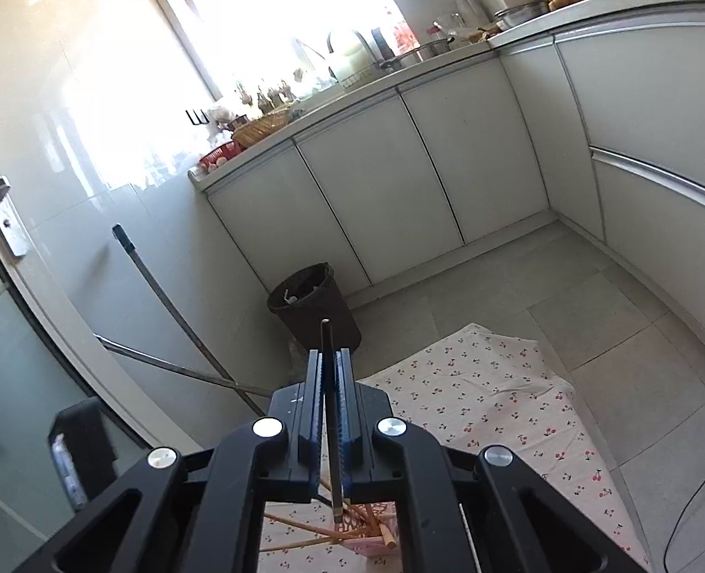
Q1. Say how far the cabinets at pixel <391, 178> is from the bin at pixel <317, 305>.
A1. It comes to 51.1 cm.

Q2. Report the depth value at the cabinets at pixel <391, 178>.
A2. Roughly 115.1 cm.

Q3. From where this photo was taken, how far away is the bin at pixel <317, 305>?
A3. Its depth is about 107.9 cm.

